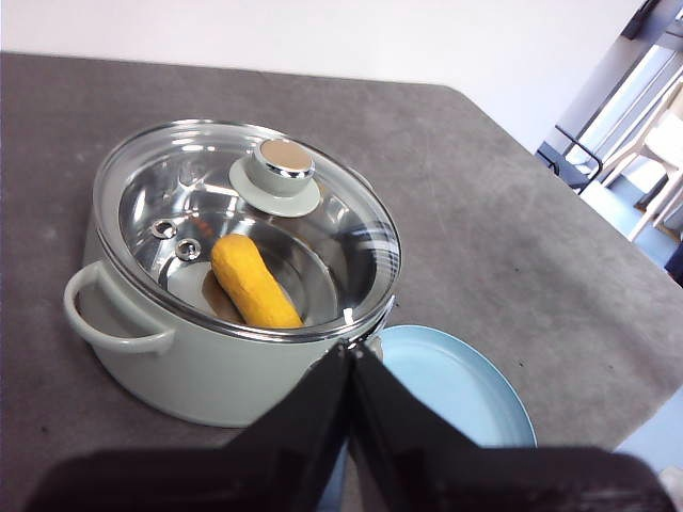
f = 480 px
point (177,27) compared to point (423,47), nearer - Point (177,27)
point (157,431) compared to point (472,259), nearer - Point (157,431)
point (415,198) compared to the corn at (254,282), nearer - The corn at (254,282)
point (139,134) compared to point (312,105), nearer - Point (139,134)
